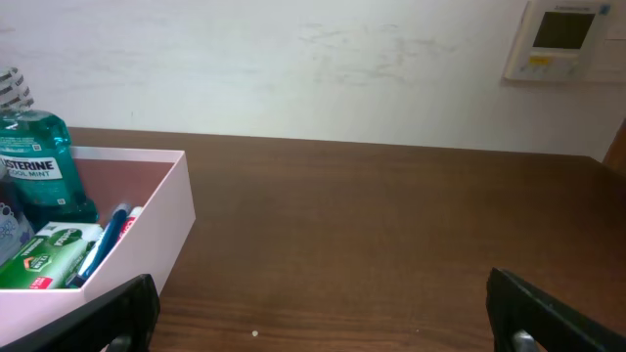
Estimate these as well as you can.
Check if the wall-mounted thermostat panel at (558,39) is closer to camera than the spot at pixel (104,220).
No.
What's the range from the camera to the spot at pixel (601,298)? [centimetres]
I'd say 31.5 cm.
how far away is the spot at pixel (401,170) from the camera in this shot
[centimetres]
I'd say 53.1 cm.
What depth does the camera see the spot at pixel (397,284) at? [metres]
0.319 m or so.
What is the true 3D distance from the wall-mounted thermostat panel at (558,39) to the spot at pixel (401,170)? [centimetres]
My estimate is 32.8 cm.
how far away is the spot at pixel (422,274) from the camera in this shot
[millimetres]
333 mm from the camera.
